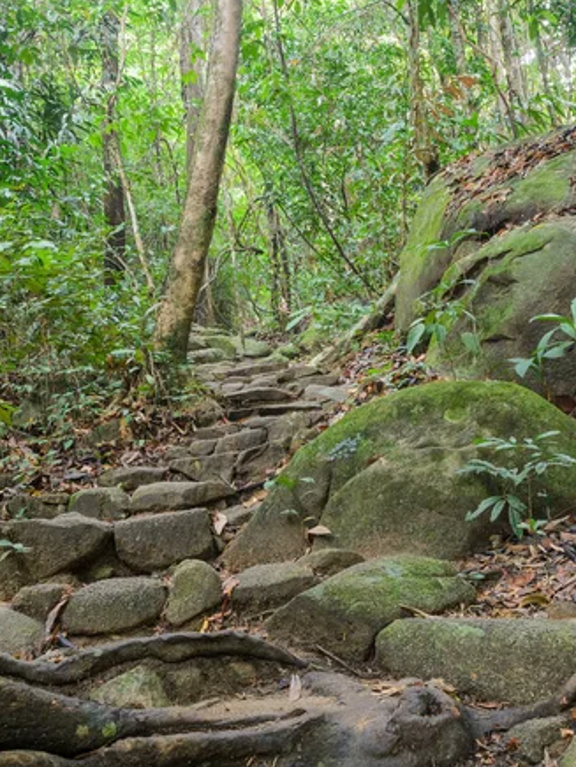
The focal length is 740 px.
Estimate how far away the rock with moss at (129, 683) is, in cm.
260.9
